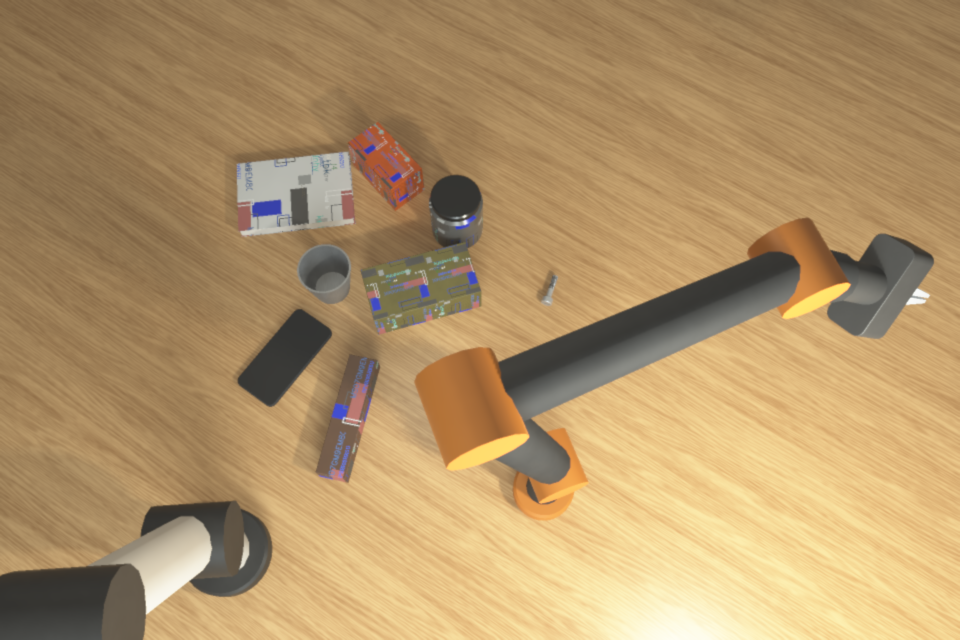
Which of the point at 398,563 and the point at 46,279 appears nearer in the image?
the point at 398,563

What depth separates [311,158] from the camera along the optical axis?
4.823ft

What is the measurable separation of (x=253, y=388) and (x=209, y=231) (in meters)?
0.31

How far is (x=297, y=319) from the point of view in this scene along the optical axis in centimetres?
137.3

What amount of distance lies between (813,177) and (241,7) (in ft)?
3.71

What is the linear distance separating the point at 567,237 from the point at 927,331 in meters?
0.62

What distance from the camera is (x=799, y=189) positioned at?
57.85 inches

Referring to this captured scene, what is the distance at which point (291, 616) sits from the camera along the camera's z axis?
3.981ft

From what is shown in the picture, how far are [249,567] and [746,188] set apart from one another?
1.04 meters

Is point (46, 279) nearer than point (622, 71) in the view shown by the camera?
Yes

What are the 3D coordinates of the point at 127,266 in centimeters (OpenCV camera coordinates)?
(-60.4, -9.2, 141.7)

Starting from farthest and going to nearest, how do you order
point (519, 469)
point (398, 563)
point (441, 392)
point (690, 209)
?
1. point (690, 209)
2. point (398, 563)
3. point (519, 469)
4. point (441, 392)

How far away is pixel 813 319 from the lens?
1.38 meters

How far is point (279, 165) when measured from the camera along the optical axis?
1.47 meters

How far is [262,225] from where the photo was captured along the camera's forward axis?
1422mm

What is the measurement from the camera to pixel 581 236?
1.44 m

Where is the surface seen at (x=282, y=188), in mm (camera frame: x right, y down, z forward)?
(-346, -230, 1448)
